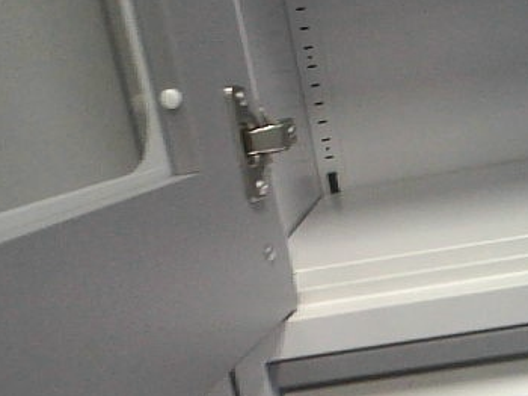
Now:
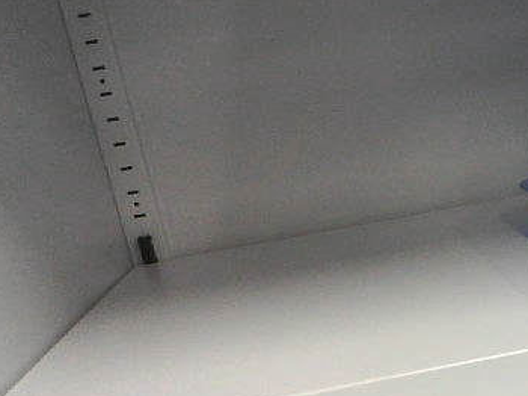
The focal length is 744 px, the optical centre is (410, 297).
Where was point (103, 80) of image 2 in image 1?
[310, 57]
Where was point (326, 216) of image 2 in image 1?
[465, 161]
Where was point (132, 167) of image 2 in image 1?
[326, 121]
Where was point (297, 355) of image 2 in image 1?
[457, 232]
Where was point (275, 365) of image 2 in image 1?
[444, 236]
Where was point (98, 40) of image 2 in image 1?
[309, 27]
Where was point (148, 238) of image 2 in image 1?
[334, 174]
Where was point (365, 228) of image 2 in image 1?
[495, 169]
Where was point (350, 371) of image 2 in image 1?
[493, 236]
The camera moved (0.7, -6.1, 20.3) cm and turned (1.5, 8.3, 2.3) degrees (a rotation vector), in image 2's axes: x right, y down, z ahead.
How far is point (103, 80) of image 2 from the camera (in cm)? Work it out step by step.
Same point in image 1: (310, 57)
Lens distortion: small
With the camera's turn undone = (310, 57) rotated by (-1.5, -8.3, -2.3) degrees = (189, 78)
Parallax in x = 189 − 103 = 86 px
Pixels from centre = 189 − 410 = -221 px
Depth = (focal length × move right − pixels from centre × move ahead) / parallax = (744 × 0.7 − (-221) × 20.3) / 86 = (520.8 − (-4486.3)) / 86 = 5007.1 / 86 = 58.2 cm
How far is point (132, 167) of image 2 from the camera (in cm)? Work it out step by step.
Same point in image 1: (326, 121)
Lens distortion: small
With the camera's turn undone = (326, 121) rotated by (-1.5, -8.3, -2.3) degrees = (208, 143)
Parallax in x = 208 − 132 = 76 px
Pixels from centre = 208 − 410 = -202 px
Depth = (focal length × move right − pixels from centre × move ahead) / parallax = (744 × 0.7 − (-202) × 20.3) / 76 = (520.8 − (-4100.6)) / 76 = 4621.4 / 76 = 60.8 cm
